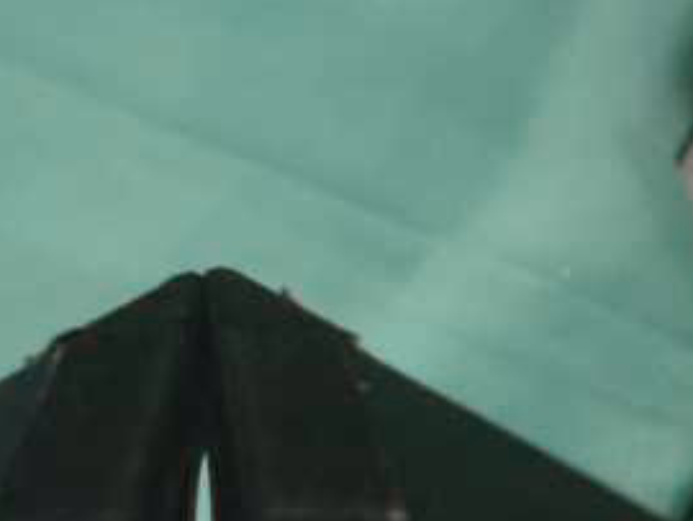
depth to the spot at (216, 175): 0.43 m.
deeper of the spot at (347, 352) and the spot at (517, 98): The spot at (517, 98).
distance the spot at (62, 129) to the spot at (347, 352): 0.32 m.
sensor-to-spot at (473, 332) distance: 0.45 m.
measured depth of the spot at (55, 34): 0.42 m.
the spot at (62, 129) depth estimate: 0.43 m.
the spot at (571, 6) observed depth: 0.40 m.
Euclidean the spot at (55, 34)–the spot at (571, 6): 0.13 m.
